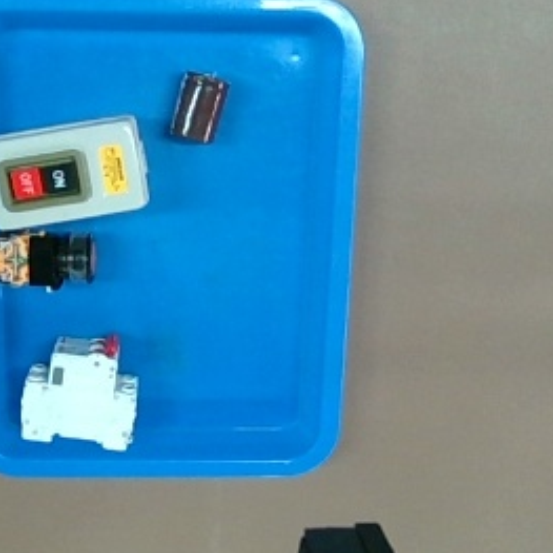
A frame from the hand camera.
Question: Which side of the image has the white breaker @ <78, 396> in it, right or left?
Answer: left

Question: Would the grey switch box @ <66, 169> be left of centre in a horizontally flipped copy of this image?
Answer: no

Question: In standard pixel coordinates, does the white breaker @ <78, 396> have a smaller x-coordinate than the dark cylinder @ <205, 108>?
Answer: yes

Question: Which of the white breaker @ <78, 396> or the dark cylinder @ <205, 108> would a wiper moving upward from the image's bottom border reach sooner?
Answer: the white breaker

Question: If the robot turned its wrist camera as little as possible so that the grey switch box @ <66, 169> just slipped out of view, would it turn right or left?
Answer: right

